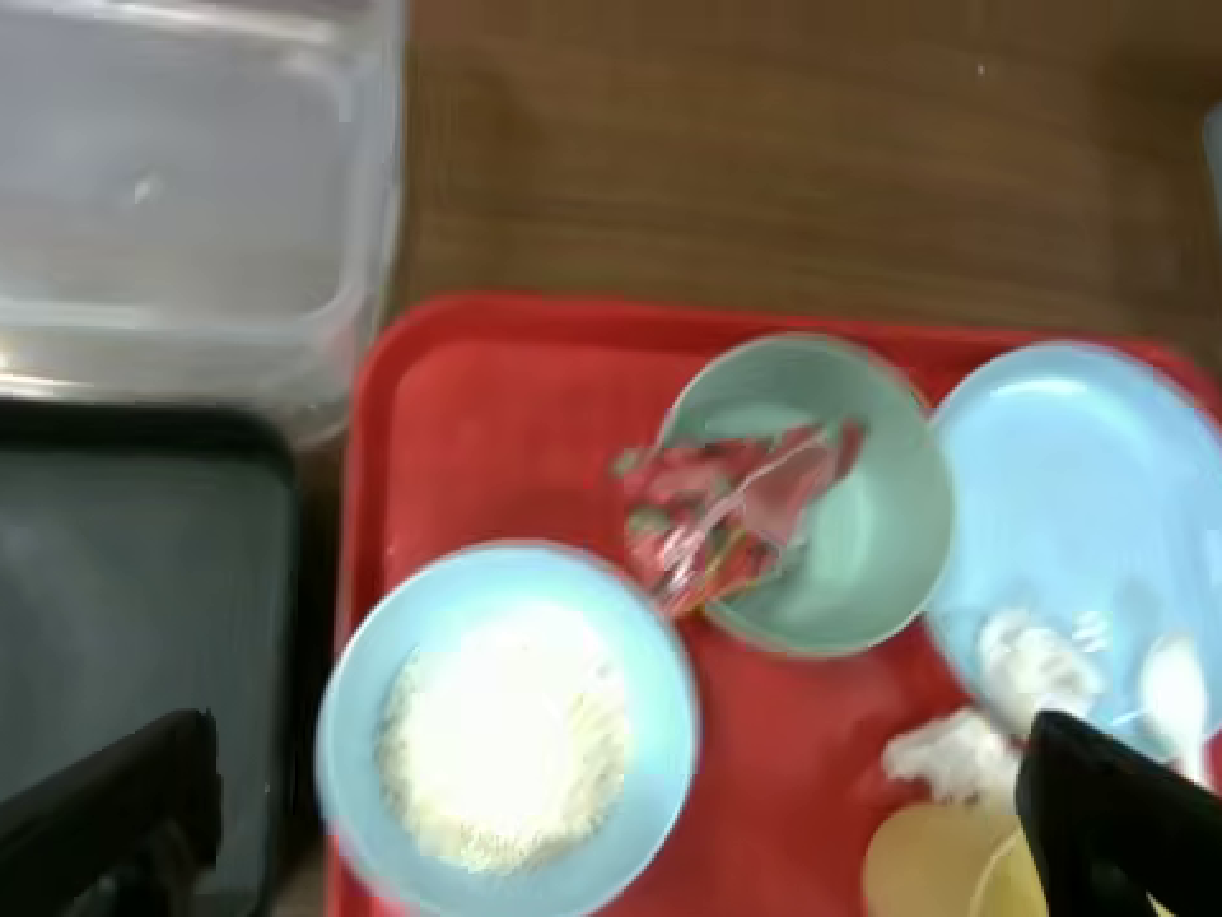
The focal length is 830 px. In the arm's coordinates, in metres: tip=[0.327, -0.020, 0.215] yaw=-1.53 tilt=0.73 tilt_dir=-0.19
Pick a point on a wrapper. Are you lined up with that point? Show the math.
Wrapper: at (739, 497)
Spot straight below the gripper: (504, 697)
Gap right in the image ≈ 0.080 m
Gap up in the image ≈ 0.072 m
Image right, in the arm's axes = (cos(yaw), sin(yaw)) = (cos(-1.53), sin(-1.53)) = (0.041, -0.999)
Image up, in the arm's axes = (-sin(yaw), cos(yaw)) = (0.999, 0.041)
Move = gap right × image right + gap up × image up = 0.080 × (0.041, -0.999) + 0.072 × (0.999, 0.041) = (0.075, -0.077) m
Goal = tip + move = (0.327, -0.020) + (0.075, -0.077) = (0.402, -0.097) m
Length of the move = √(0.075² + (-0.077)²) = 0.107 m
Lined up (within 0.02 m)? 0.107 ≥ 0.02, so no
